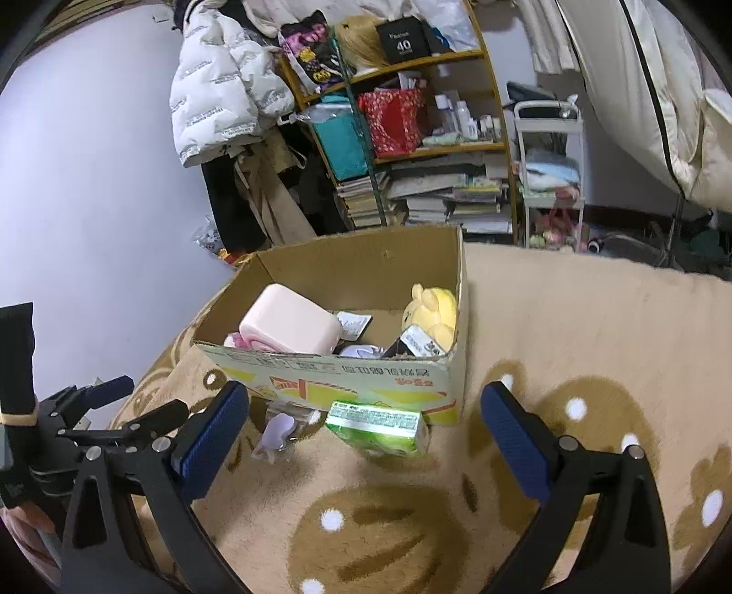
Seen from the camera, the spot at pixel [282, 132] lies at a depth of 0.989 m.
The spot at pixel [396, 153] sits 0.889 m from the camera.
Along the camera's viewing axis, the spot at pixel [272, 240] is 1.190 m out.
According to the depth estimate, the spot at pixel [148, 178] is 0.867 m from the camera.
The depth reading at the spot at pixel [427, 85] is 0.776 m.
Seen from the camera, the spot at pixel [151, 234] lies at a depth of 0.936 m.
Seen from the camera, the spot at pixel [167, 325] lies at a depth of 1.057 m.
